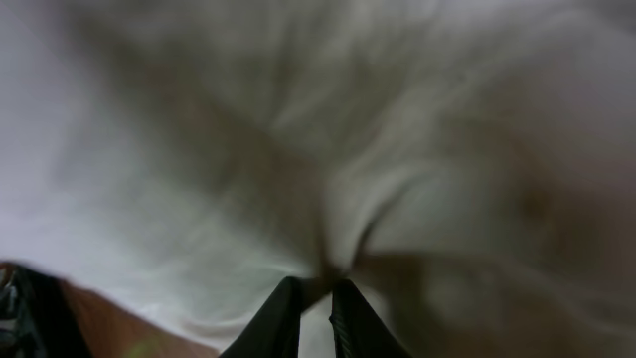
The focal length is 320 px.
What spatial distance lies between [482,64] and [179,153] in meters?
0.17

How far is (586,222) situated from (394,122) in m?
0.08

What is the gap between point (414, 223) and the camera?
0.451 ft

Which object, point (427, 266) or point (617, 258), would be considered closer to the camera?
point (617, 258)

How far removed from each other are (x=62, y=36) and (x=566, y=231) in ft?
0.98

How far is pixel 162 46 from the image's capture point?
0.659ft

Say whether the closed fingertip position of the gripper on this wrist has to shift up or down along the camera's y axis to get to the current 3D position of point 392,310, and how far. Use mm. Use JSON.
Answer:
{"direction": "down", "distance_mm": 22}

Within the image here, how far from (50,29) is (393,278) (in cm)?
26.4

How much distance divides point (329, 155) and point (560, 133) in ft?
0.31

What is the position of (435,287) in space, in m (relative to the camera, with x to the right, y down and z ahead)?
(0.050, 0.046, 0.134)

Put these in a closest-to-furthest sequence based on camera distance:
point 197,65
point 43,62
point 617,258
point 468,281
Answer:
point 617,258
point 468,281
point 197,65
point 43,62

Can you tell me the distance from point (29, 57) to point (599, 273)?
33.7 cm

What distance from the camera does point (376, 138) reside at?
15.0 cm

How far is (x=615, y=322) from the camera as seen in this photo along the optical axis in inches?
4.23

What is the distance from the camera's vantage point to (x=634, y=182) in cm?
10.0

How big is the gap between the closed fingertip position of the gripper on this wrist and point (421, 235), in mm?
63

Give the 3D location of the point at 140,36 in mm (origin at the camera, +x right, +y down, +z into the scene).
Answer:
(-110, -89, 202)

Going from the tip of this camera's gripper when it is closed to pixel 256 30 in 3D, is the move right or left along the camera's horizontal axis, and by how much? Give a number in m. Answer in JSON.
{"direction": "left", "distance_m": 0.032}

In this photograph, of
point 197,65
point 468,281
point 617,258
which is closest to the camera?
point 617,258

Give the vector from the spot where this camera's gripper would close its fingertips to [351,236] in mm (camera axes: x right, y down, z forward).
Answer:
(16, -9, 50)

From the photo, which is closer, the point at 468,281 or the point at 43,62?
the point at 468,281

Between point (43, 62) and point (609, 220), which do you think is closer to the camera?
point (609, 220)

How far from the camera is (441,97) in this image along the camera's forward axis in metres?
0.14

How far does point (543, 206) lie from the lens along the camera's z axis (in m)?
0.12

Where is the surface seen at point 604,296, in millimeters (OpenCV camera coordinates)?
(99, 41, 109)

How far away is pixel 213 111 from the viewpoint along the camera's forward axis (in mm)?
197

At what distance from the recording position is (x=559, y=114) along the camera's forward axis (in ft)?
0.36
